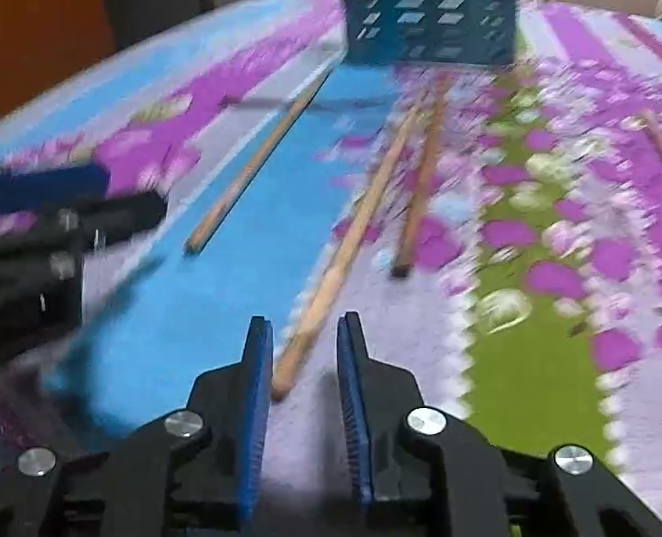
Say which is nearer to the lens: the point at (627, 19) or the point at (132, 226).
A. the point at (627, 19)
B. the point at (132, 226)
Answer: B
the point at (639, 8) further from lens than the point at (575, 273)
A. Yes
B. No
Answer: A
Please compute the straight-line distance between the point at (196, 119) and the point at (627, 19).
A. 676 mm
B. 322 mm
Answer: A
how far away is the point at (196, 119) from the camera in this shot
A. 148 mm
B. 71 mm
C. 312 mm
Answer: C
